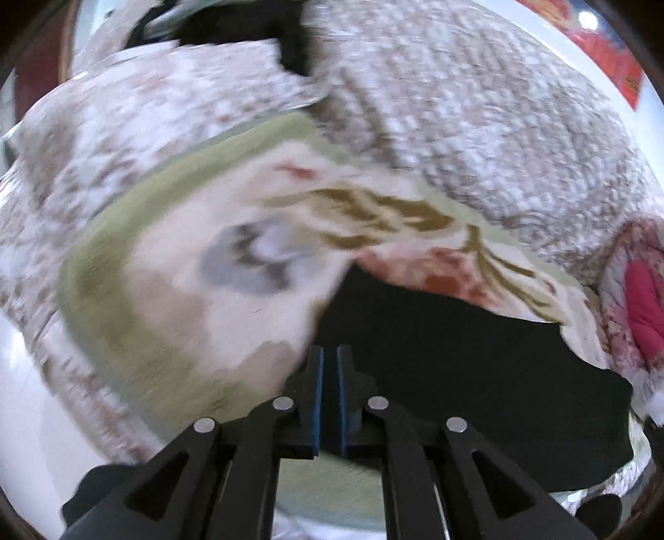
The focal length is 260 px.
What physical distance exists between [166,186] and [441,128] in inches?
18.04

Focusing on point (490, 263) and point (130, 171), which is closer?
point (130, 171)

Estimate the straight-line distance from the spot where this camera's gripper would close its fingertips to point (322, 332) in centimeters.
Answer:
6.1

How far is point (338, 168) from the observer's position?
14.02 inches

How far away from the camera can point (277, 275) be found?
0.19 m

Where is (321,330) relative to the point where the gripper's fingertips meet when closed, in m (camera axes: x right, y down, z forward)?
(-0.005, 0.000, 0.061)

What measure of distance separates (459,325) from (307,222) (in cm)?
18.1

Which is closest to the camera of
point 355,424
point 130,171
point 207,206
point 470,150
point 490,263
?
point 355,424

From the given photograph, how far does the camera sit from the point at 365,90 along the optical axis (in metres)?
0.36

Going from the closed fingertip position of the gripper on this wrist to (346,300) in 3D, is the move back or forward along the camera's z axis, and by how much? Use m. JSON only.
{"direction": "forward", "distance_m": 0.087}

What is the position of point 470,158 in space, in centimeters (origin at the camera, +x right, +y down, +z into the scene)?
(27.3, -24.3, 39.0)

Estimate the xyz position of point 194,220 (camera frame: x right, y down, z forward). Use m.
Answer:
(-0.123, -0.060, 0.207)

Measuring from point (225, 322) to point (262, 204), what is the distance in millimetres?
139

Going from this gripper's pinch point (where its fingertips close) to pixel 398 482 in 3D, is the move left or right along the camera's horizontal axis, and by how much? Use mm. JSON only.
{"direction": "right", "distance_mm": 17}

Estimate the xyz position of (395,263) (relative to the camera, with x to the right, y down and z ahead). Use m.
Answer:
(0.077, -0.025, 0.287)

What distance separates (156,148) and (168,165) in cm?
2.4

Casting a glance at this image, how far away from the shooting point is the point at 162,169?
0.596 feet

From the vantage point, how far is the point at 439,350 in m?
0.21

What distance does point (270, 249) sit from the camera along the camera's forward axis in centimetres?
20.6

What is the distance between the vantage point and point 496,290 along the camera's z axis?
1.013ft

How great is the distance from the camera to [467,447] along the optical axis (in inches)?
2.13

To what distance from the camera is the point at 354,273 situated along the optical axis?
0.24 m

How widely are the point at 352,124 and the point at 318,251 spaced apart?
1.119ft

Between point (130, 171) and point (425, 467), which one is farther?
point (130, 171)

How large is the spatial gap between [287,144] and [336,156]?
106mm

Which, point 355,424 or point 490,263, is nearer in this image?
point 355,424

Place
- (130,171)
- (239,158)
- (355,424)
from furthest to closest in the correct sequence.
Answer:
(239,158)
(130,171)
(355,424)
